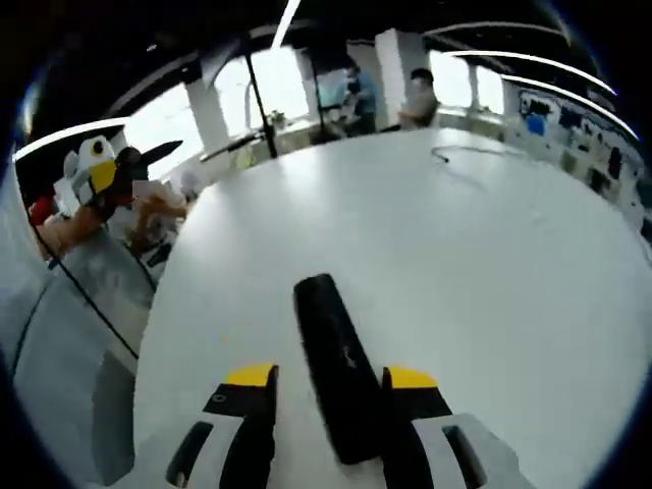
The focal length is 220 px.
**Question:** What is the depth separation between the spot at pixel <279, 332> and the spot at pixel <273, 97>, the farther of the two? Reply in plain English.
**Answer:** Approximately 247.8 cm.

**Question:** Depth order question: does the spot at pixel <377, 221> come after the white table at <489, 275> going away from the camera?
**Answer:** Yes.

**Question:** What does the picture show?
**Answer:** A gripper with yellow-tipped jaws is over a white table with a long black object on it, in a bright room with people in the background.

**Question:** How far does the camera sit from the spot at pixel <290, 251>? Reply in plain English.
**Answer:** Depth: 25.3 cm.

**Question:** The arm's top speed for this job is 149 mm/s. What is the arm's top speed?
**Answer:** The arm's top speed is 149 mm/s.

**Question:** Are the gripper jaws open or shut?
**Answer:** Open

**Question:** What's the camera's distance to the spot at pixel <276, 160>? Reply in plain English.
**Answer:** I'd estimate 70.9 cm.

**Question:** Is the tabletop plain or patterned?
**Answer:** Plain white

